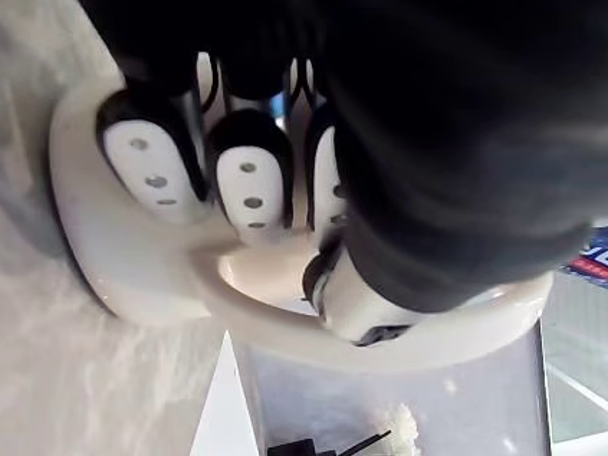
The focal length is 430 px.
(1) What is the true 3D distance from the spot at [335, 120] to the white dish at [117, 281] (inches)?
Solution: 3.2 inches.
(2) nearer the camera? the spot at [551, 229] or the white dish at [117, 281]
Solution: The spot at [551, 229].
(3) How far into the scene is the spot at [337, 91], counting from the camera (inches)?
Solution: 2.5 inches.
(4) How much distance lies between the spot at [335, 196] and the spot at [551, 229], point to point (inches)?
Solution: 1.5 inches.
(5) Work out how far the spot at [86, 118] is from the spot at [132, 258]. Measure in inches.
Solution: 1.5 inches.
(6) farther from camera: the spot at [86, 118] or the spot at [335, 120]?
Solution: The spot at [86, 118].
